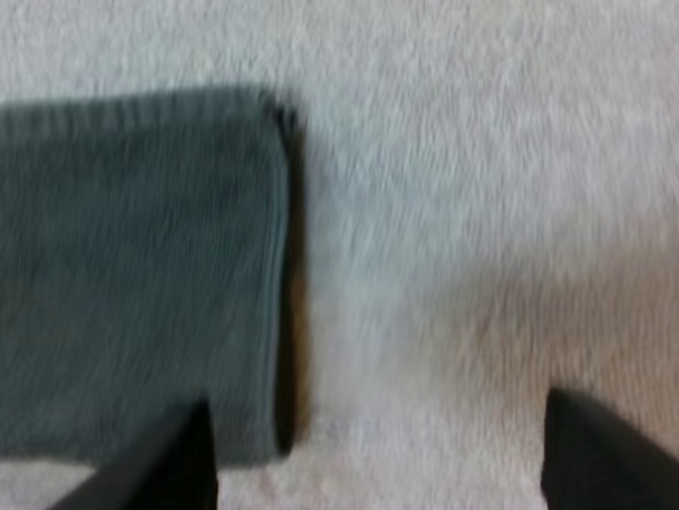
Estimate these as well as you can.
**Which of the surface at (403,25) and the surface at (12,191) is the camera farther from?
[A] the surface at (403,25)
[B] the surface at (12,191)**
[B] the surface at (12,191)

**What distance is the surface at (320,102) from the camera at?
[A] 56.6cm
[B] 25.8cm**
[B] 25.8cm

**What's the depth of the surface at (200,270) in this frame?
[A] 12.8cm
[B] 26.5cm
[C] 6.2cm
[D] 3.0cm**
[B] 26.5cm

